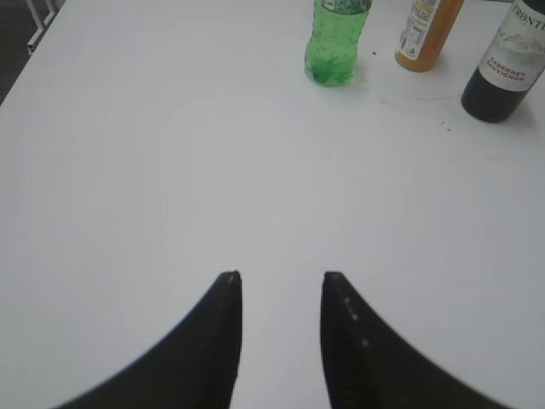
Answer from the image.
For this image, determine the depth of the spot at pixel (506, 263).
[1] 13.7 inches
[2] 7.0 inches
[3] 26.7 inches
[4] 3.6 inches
1

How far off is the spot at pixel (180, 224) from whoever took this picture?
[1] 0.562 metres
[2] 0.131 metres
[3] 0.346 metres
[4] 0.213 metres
3

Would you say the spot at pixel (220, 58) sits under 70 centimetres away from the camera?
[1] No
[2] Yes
2

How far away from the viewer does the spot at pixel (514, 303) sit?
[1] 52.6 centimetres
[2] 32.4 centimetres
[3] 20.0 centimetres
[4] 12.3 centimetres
2

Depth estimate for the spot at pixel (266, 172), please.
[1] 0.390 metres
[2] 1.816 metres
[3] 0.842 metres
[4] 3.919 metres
1

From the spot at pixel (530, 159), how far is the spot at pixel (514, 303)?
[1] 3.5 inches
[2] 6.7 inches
2

